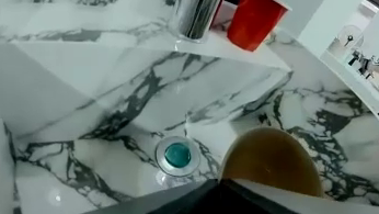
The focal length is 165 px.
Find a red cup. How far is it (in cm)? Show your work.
Position in the image: (256, 19)
Edge pixels: (234, 10), (271, 31)
Size in the image = √((271 - 234)² + (31 - 10)²) = 43 px
Physical size ≈ 5.4 cm
Distance = focal length × physical size / size in the image = 165 × 5.4 / 43 = 20.7 cm
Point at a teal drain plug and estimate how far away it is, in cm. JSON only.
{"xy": [178, 155], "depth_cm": 21.6}
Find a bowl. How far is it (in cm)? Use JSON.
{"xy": [268, 161], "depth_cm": 15.7}
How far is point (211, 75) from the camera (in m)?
0.189
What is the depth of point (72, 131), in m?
0.152
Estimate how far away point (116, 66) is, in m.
0.127
